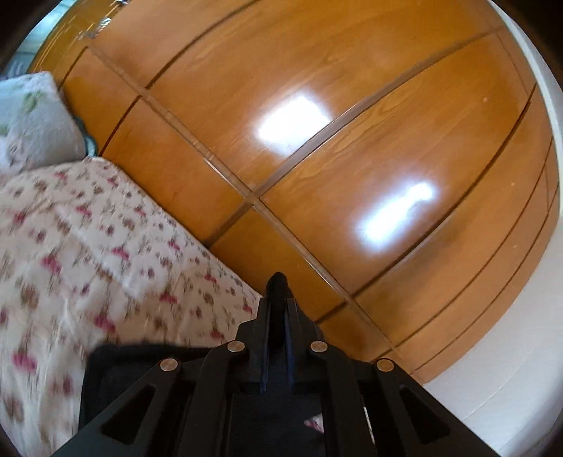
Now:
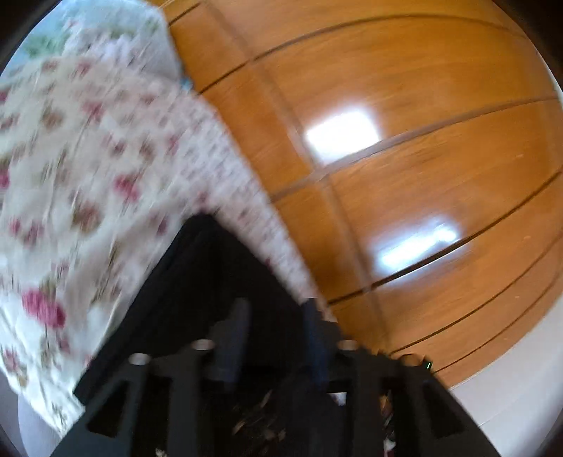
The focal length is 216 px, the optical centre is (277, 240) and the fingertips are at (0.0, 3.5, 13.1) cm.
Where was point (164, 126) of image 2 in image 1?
[42, 241]
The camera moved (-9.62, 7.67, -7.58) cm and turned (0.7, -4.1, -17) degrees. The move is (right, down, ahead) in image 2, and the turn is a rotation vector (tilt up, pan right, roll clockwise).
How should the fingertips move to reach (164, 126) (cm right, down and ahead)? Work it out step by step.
In image 1: (42, 241)
Lens distortion: too large to triangulate
Estimated depth ~ 23.0 cm
Right of the camera ~ -15.1 cm
Down from the camera ~ -15.2 cm
From the fingertips = (right, down, depth) - fingertips = (-15.1, -15.2, 23.0) - (0.0, 3.5, 13.1) = (-15.1, -18.7, 9.9) cm
If I closed now, would that point be between the fingertips? no
